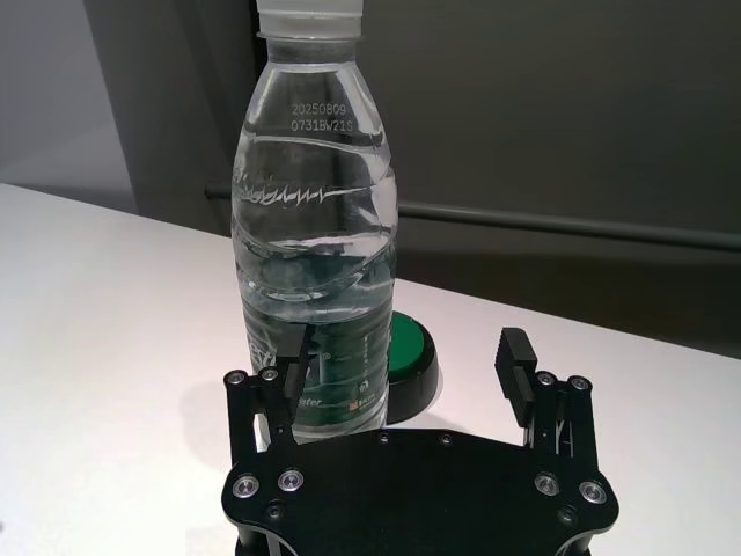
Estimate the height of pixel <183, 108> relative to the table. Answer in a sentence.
It's 8.5 cm up.

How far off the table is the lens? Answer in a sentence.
The camera is at 21.3 cm.

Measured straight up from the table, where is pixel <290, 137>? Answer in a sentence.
It's 17.9 cm up.

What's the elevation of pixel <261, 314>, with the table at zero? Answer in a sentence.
Its height is 12.1 cm.

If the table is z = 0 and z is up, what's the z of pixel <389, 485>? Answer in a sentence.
It's 12.2 cm up.

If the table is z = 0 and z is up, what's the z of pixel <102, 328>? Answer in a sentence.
Its height is 0.0 cm.

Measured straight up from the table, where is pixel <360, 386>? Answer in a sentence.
It's 8.7 cm up.

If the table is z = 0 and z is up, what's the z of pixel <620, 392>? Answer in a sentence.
It's 0.0 cm up.

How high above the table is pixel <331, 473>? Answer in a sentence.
Its height is 12.1 cm.

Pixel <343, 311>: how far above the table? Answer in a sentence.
It's 12.4 cm up.

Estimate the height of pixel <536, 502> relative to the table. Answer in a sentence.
Its height is 12.2 cm.

